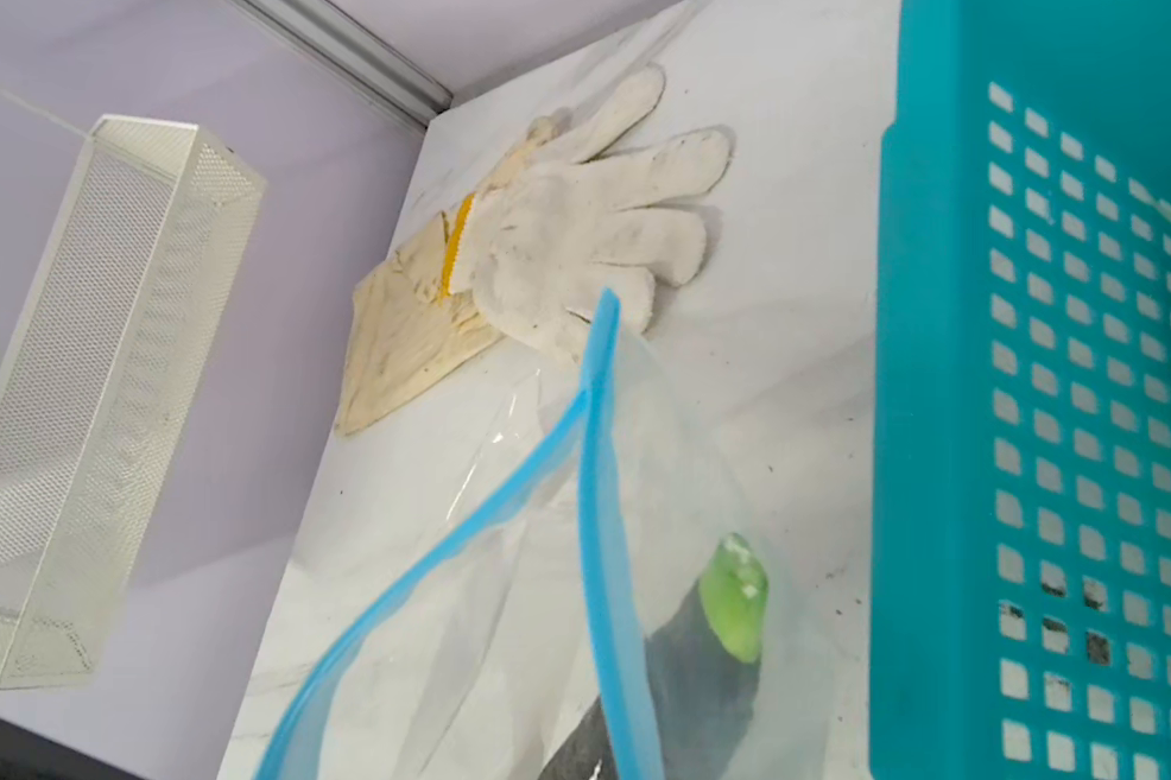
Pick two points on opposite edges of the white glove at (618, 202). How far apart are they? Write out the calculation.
Physical span: about 13.9 cm
Opposite edges: (496, 327), (686, 134)
Span in the image = sqrt((686 - 496)^2 + (327 - 134)^2) = 271 px
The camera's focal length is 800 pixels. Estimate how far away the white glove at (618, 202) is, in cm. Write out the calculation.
Depth = focal length * physical span / span in the image = 800 * 13.9 / 271 = 41.0 cm
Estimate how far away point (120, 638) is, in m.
0.618
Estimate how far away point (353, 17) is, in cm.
64.7
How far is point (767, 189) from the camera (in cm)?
35.6
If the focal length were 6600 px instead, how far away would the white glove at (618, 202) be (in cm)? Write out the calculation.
Depth = focal length * physical span / span in the image = 6600 * 13.9 / 271 = 338.5 cm
